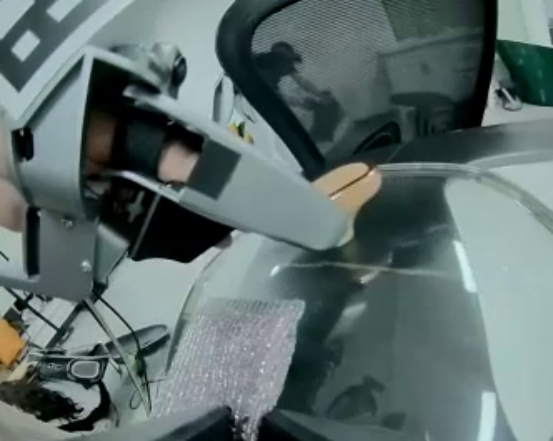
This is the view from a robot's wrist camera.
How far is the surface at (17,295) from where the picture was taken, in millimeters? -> 1993 mm
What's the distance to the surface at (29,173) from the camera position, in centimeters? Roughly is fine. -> 7 cm
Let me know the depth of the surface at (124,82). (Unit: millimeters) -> 76 mm
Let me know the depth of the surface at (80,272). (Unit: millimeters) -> 96 mm
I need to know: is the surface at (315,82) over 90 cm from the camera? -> no
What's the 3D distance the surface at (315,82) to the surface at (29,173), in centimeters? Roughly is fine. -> 38 cm
